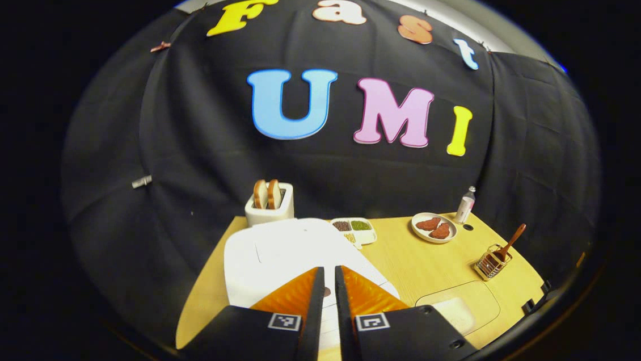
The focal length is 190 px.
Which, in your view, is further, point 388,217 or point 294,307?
point 388,217

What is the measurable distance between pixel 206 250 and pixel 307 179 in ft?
2.20

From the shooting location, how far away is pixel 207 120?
1.834 feet

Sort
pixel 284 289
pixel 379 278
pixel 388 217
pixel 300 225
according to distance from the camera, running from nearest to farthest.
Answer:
pixel 284 289, pixel 379 278, pixel 300 225, pixel 388 217

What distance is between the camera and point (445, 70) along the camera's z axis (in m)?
0.54

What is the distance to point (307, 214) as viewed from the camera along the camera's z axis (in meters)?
0.77

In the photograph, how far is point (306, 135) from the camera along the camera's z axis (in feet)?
2.11

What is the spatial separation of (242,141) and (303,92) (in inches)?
11.87

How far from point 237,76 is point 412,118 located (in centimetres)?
71.4

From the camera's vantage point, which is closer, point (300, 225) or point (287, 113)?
point (300, 225)

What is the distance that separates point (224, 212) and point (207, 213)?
0.09m

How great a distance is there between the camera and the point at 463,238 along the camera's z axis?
534 mm

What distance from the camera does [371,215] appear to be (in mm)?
802

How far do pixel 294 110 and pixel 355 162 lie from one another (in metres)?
0.32

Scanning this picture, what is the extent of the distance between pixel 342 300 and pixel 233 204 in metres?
0.74

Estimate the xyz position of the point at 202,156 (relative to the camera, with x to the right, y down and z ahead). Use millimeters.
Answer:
(-466, -112, 605)

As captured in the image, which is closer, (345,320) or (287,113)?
(345,320)

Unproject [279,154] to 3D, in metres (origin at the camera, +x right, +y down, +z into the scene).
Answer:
(-0.152, -0.112, 0.661)

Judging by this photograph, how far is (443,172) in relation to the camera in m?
0.76

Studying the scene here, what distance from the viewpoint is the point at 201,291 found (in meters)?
0.31

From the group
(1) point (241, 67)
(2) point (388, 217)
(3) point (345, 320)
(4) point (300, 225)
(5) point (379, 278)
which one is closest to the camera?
(3) point (345, 320)

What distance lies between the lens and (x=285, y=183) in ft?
2.32

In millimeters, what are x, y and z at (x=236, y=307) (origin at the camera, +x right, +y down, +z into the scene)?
(-45, 75, 65)
